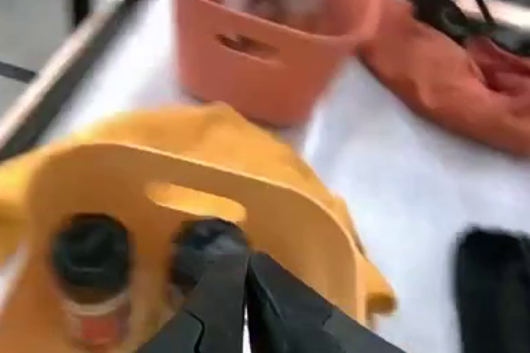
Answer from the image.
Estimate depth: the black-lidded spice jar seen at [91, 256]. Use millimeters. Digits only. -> 225
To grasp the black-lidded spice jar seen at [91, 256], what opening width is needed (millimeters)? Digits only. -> 37
